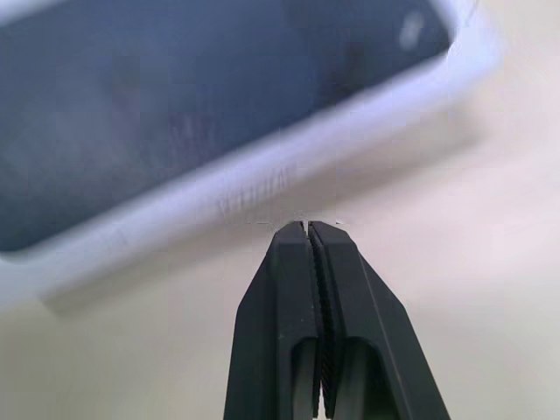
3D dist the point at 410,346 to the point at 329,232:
3.2 cm.
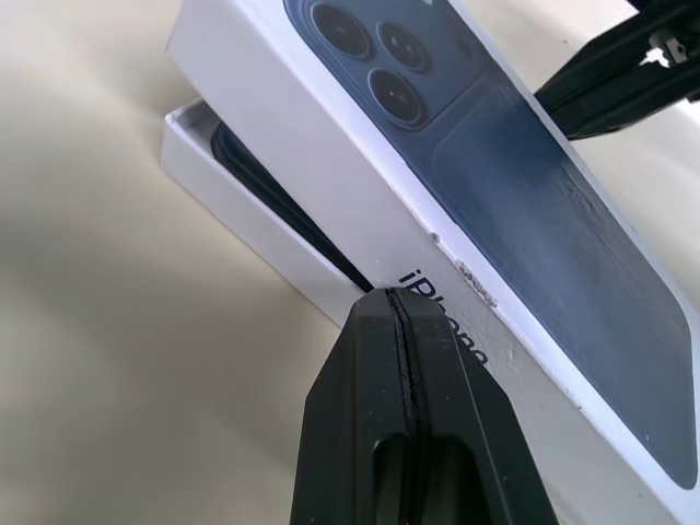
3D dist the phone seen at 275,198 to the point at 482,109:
6.5 cm.
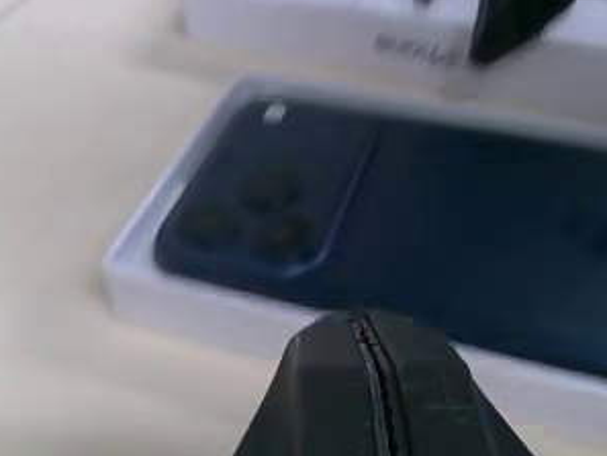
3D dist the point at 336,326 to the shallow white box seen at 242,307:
10.4 cm.
